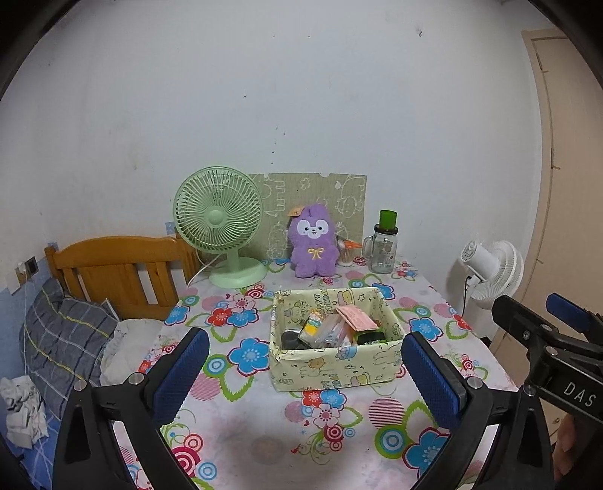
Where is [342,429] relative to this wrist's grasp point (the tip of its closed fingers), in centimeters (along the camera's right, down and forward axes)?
(5.3, 19.6, 13.0)

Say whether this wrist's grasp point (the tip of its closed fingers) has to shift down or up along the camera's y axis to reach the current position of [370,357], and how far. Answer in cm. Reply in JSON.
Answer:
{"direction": "down", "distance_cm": 9.3}

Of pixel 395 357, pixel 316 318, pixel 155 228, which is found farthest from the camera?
pixel 155 228

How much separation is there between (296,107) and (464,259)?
0.784 meters

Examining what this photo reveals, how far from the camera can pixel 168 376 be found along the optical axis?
0.068 m

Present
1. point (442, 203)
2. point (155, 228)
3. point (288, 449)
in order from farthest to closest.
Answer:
point (442, 203) → point (155, 228) → point (288, 449)

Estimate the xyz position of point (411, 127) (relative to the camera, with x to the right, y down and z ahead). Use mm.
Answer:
(364, -459, 628)

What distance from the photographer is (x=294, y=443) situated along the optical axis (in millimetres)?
243

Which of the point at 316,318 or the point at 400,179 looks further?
the point at 400,179

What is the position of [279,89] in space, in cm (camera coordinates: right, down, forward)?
(-7.4, -52.3, 55.4)

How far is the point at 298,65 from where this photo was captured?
51.9cm

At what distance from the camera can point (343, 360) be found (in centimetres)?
29.0

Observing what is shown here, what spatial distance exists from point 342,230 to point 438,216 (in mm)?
395

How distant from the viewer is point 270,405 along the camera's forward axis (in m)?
0.299

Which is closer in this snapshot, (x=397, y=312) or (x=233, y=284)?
(x=397, y=312)

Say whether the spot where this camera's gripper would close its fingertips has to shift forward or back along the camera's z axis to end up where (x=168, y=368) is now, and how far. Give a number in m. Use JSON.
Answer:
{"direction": "back", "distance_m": 0.059}

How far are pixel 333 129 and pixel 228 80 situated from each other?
1.220 ft

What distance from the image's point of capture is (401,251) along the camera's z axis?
81.6 centimetres

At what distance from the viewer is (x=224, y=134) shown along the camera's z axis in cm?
59.9

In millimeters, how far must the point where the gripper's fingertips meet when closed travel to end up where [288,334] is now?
262

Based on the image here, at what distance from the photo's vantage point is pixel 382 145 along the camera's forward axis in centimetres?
65.3

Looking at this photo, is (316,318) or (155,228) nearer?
(316,318)

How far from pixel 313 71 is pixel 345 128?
0.218m

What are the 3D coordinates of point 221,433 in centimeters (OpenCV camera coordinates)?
(-11.5, 23.9, 24.7)

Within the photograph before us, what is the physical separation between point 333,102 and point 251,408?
0.787 metres

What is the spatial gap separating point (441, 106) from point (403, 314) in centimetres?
74.9

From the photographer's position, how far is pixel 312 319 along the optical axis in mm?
375
